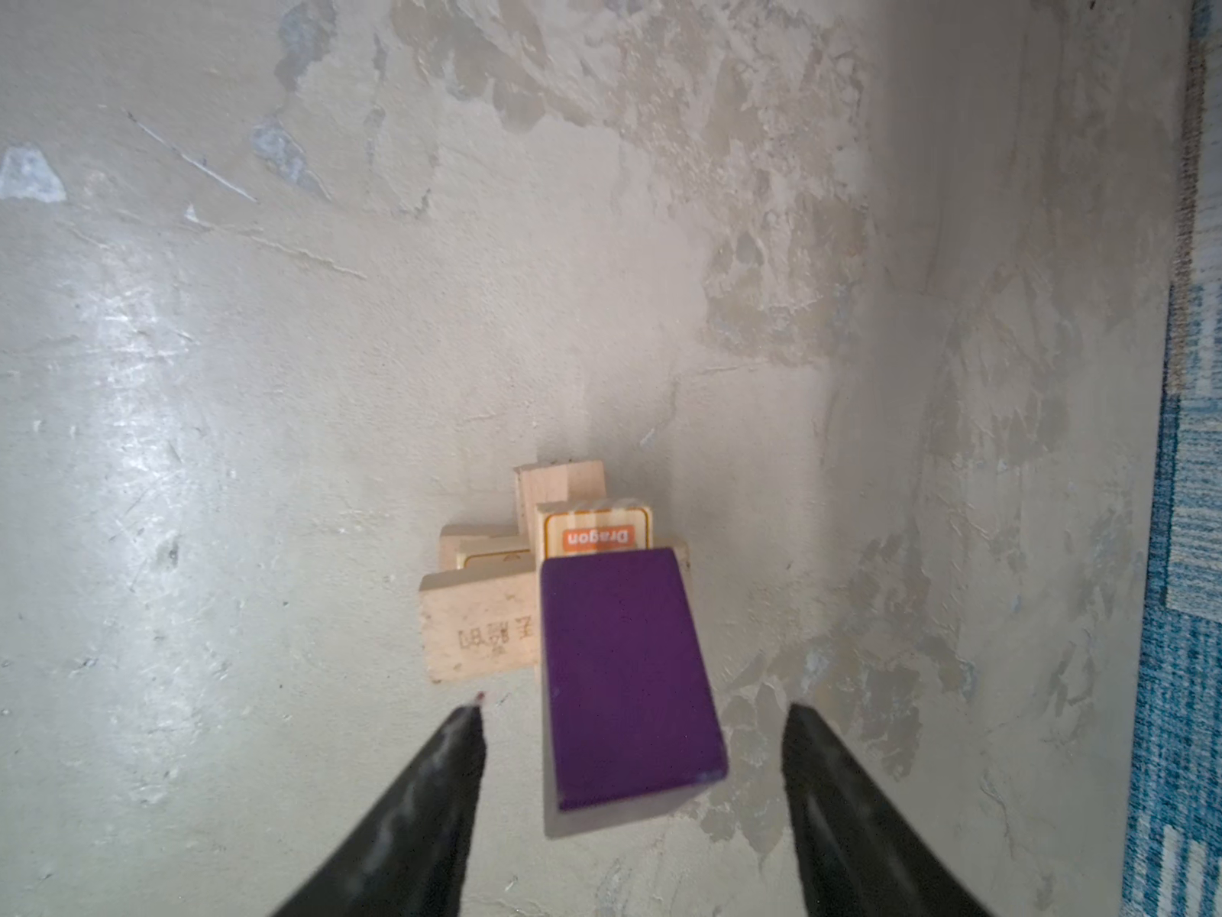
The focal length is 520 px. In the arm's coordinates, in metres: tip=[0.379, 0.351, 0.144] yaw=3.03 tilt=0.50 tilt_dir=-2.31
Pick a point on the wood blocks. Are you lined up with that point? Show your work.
Wood blocks: pixel (476, 635)
Going straight down, the gripper lands at: (628, 746)
Offset right in the picture ≈ -0.024 m
Offset up in the picture ≈ 0.002 m
Picture right, in the arm's axes = (cos(yaw), sin(yaw)) = (cos(3.03), sin(3.03)) = (-0.994, 0.111)
Picture up, in the arm's axes = (-sin(yaw), cos(yaw)) = (-0.111, -0.994)
Move = offset right × picture right + offset up × picture up = -0.024 × (-0.994, 0.111) + 0.002 × (-0.111, -0.994) = (0.024, -0.005) m
Goal = tip + move = (0.379, 0.351) + (0.024, -0.005) = (0.403, 0.346) m
Distance to move = √(0.024² + (-0.005)²) = 0.025 m
Lined up (within 0.02 m)? 0.025 ≥ 0.02, so no
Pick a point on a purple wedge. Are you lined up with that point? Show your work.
Purple wedge: pixel (628, 675)
Going straight down, the gripper lands at: (628, 746)
Offset right in the picture ≈ 0.000 m
Offset up in the picture ≈ 0.013 m
Picture right, in the arm's axes = (cos(yaw), sin(yaw)) = (cos(3.03), sin(3.03)) = (-0.994, 0.111)
Picture up, in the arm's axes = (-sin(yaw), cos(yaw)) = (-0.111, -0.994)
Move = offset right × picture right + offset up × picture up = 0.000 × (-0.994, 0.111) + 0.013 × (-0.111, -0.994) = (-0.001, -0.013) m
Goal = tip + move = (0.379, 0.351) + (-0.001, -0.013) = (0.378, 0.338) m
Distance to move = √((-0.001)² + (-0.013)²) = 0.013 m
Lined up (within 0.02 m)? 0.013 < 0.02, so yes
